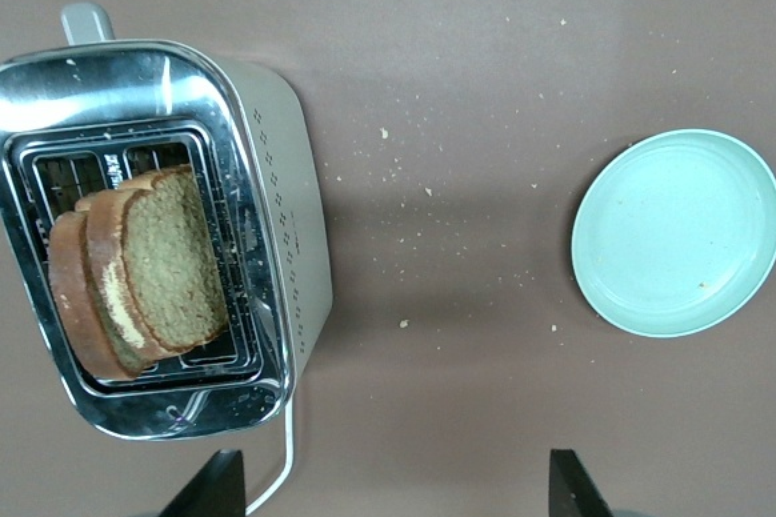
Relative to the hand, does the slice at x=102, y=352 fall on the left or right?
It's left for the slice at x=102, y=352.
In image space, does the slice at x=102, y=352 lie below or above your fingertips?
The slice at x=102, y=352 appears above the fingertips in the photo.
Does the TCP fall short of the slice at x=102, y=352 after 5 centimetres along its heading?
yes
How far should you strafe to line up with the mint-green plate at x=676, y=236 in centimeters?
Roughly 24.7 centimetres to the right.
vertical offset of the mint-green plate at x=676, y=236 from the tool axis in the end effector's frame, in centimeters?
Shift 6.1 centimetres up.
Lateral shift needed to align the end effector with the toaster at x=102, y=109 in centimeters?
I'd say 17.0 centimetres to the left.
